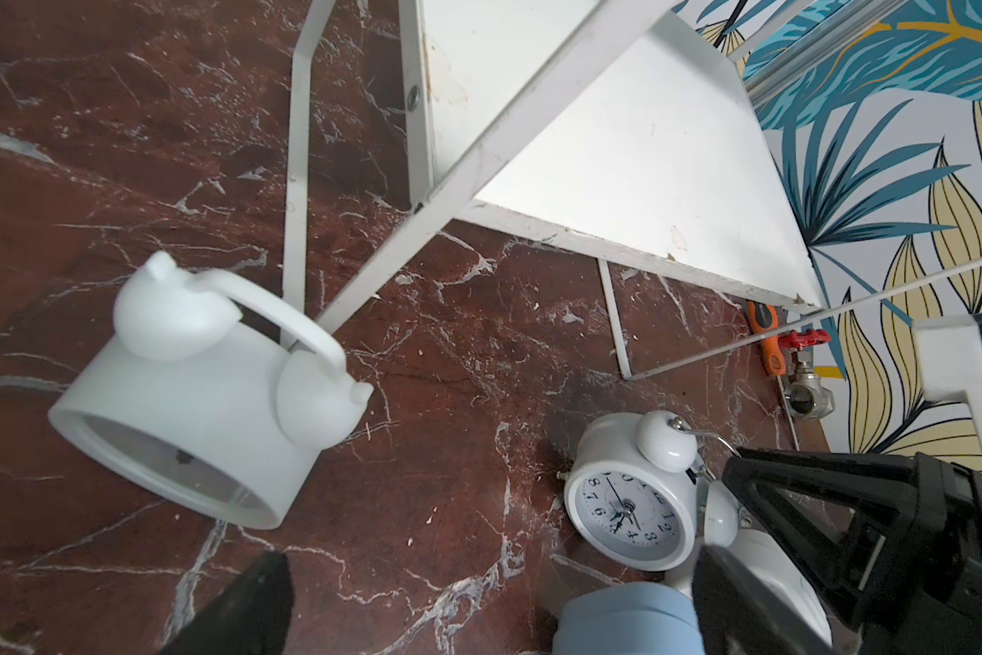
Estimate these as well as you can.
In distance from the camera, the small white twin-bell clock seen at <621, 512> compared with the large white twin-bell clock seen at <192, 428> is farther.
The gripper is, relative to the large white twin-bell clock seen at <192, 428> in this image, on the right.
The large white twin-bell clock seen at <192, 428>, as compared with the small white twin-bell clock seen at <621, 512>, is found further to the left in the image.
